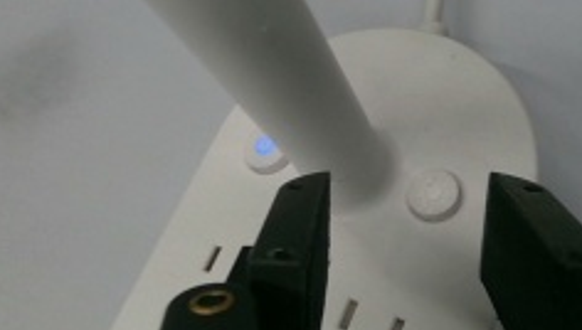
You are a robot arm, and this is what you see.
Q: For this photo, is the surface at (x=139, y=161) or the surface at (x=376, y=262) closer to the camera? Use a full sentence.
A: Of the surface at (x=139, y=161) and the surface at (x=376, y=262), nearest the camera position is the surface at (x=376, y=262).
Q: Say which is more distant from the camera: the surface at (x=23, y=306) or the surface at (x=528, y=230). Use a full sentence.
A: Of the pair the surface at (x=23, y=306) and the surface at (x=528, y=230), the one farther out is the surface at (x=23, y=306).
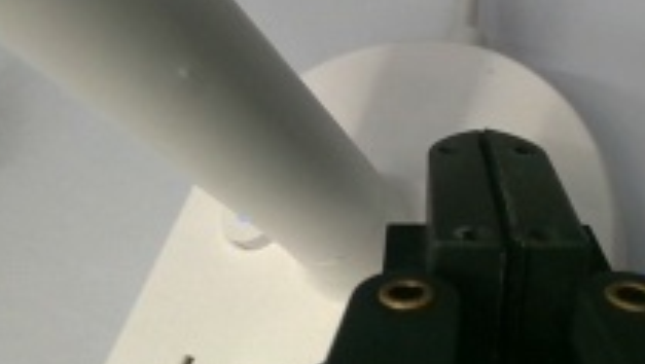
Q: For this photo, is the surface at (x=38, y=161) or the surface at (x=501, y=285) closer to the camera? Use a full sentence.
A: Of the surface at (x=38, y=161) and the surface at (x=501, y=285), nearest the camera position is the surface at (x=501, y=285).
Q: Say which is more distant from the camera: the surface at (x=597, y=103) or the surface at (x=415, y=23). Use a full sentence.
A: Of the pair the surface at (x=597, y=103) and the surface at (x=415, y=23), the one farther out is the surface at (x=415, y=23).
